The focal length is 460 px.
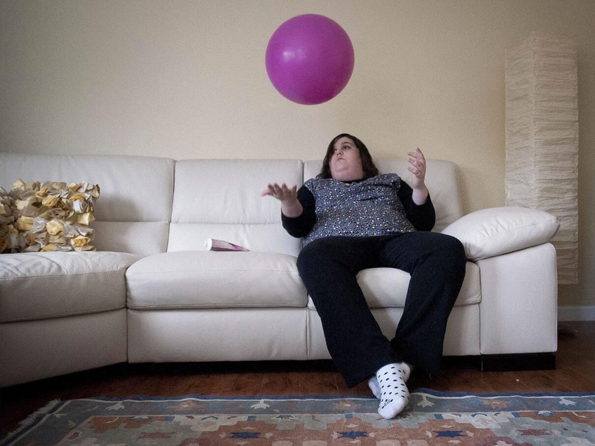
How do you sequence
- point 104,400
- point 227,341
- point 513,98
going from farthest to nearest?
point 513,98 → point 227,341 → point 104,400

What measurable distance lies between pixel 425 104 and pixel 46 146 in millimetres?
2080

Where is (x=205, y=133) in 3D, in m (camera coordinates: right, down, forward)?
(-0.50, -0.49, 2.50)

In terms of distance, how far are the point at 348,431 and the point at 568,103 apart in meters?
1.99

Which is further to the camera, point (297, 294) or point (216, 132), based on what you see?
point (216, 132)

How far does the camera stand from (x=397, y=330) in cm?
145

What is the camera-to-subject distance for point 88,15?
2469 mm

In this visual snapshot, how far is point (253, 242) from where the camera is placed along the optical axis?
6.95ft

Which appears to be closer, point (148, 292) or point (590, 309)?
point (148, 292)

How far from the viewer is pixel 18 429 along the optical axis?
1.13m

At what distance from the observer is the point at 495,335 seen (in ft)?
5.31

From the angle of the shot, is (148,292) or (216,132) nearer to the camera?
(148,292)

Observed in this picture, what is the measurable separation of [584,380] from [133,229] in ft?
6.18

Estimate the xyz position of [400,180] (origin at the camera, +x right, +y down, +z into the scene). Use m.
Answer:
(0.46, -0.19, 2.06)

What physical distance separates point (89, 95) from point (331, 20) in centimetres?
143

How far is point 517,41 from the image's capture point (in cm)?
242

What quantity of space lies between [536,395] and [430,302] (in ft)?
1.30

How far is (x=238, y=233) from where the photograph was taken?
7.04 feet

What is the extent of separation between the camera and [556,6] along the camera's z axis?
261 centimetres

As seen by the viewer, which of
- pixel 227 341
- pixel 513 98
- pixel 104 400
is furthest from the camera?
pixel 513 98

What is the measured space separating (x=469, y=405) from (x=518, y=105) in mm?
1679

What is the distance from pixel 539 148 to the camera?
2.24 m

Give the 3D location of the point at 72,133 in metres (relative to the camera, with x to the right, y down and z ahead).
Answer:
(-1.21, -0.48, 2.47)
